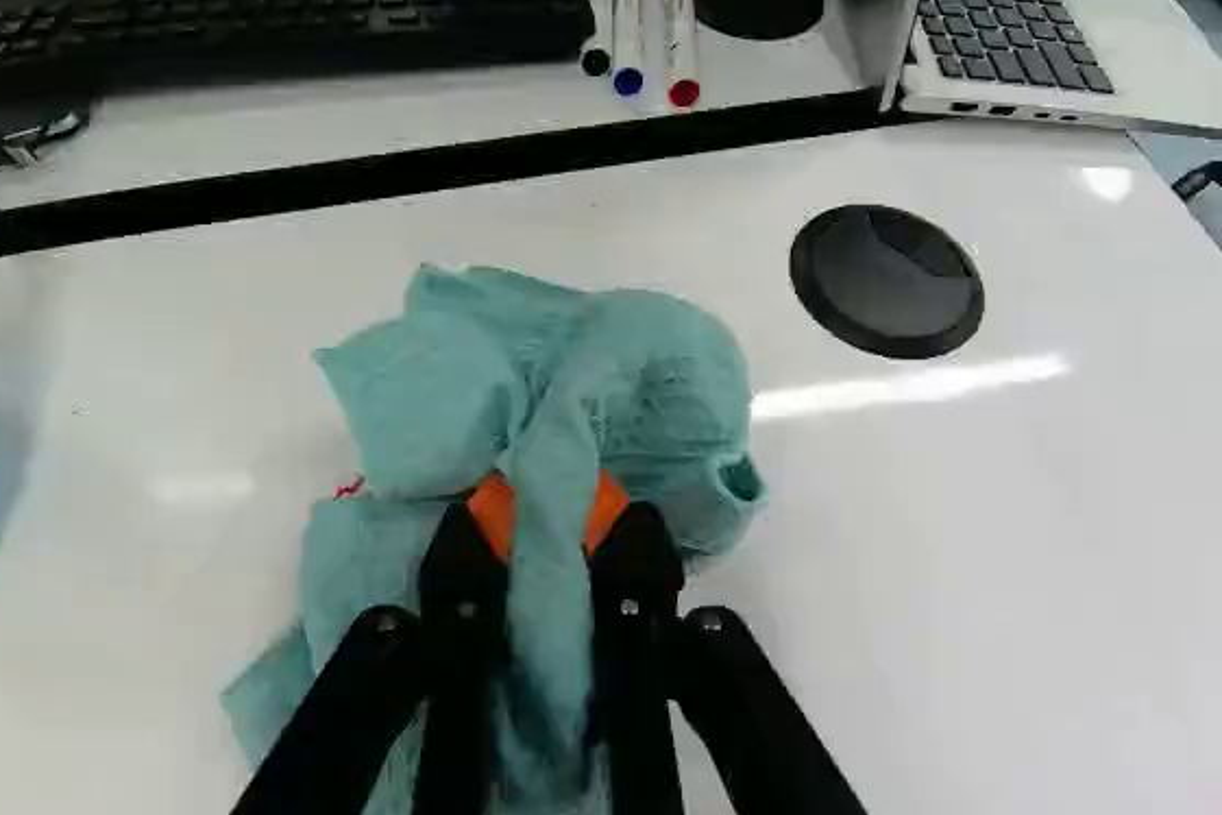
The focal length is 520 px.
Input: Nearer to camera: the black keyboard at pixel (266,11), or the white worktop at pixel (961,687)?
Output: the white worktop
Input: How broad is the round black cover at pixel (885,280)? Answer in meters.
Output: around 0.089 meters
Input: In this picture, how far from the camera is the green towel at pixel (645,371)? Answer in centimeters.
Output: around 14.7 centimeters
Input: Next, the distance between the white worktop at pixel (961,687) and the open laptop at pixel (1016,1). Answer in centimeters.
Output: around 40.5 centimeters
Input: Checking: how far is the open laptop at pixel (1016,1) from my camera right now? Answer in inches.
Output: around 12.4 inches
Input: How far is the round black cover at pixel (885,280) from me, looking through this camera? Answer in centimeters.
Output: around 24.8 centimeters
